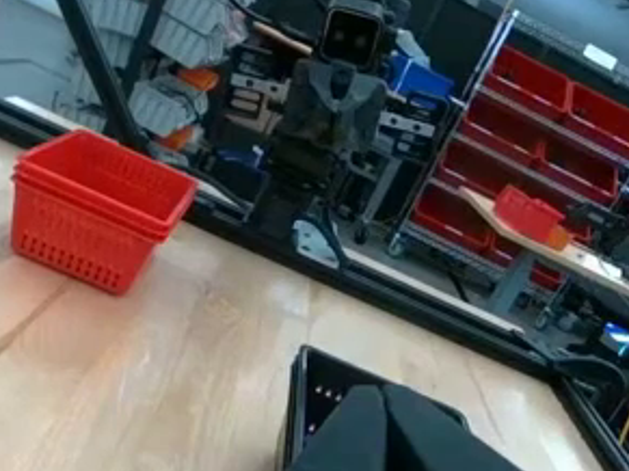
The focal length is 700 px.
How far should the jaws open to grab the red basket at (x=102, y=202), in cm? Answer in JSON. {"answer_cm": 10.3}
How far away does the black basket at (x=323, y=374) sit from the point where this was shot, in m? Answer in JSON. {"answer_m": 0.416}
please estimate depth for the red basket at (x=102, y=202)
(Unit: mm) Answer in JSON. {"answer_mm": 471}
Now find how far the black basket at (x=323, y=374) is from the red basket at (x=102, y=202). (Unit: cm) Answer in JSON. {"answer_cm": 19.2}
